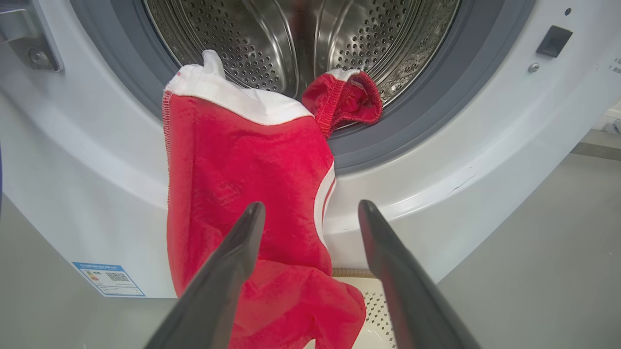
The distance from the camera to pixel [191, 168] is 19.4 cm.
The picture puts pixel [64, 286] at a depth of 41.0 cm.
From where the picture was taken, pixel [112, 83] is about 18.0 cm away.
Looking through the camera, pixel [264, 198] is about 23.5 cm away.
In this image, the depth of pixel [440, 215] is roughly 29.3 cm.
The range from the camera to pixel [363, 125] is 27.5 cm.
Measured in 3D, the distance from pixel [223, 152] to pixel [112, 83] is 10.0 cm.
Measured from the camera, pixel [223, 152] is 21.4 cm away.
